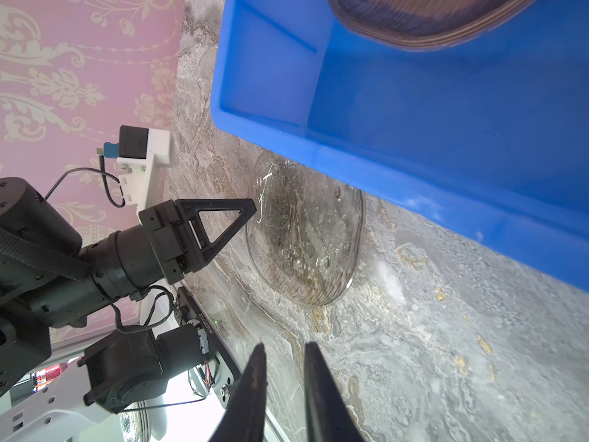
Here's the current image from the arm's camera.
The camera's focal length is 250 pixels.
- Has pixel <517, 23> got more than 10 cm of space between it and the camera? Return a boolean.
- True
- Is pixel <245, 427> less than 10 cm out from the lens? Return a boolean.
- True
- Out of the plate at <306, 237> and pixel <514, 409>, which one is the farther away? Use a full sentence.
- Checking the plate at <306, 237> against pixel <514, 409>, the farther from the camera turns out to be the plate at <306, 237>.
